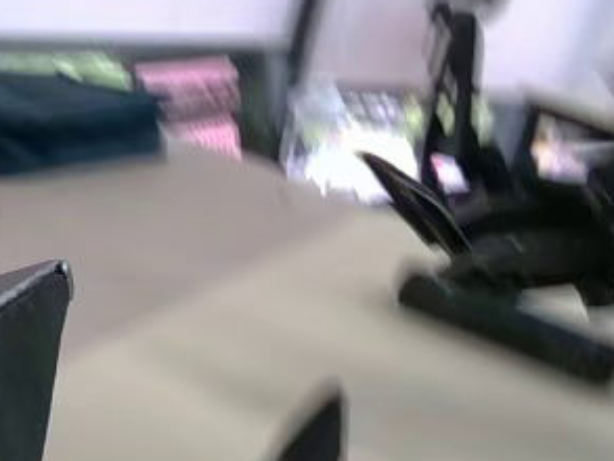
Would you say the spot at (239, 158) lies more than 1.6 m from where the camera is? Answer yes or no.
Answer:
no
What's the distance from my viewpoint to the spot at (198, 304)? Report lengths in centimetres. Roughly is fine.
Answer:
54
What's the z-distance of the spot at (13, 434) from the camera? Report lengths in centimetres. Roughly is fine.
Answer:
8
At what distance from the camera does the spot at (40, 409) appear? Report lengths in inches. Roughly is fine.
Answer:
4
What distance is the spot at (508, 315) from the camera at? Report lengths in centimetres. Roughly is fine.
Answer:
58
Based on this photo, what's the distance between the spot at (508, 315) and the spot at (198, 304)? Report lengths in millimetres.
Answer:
216
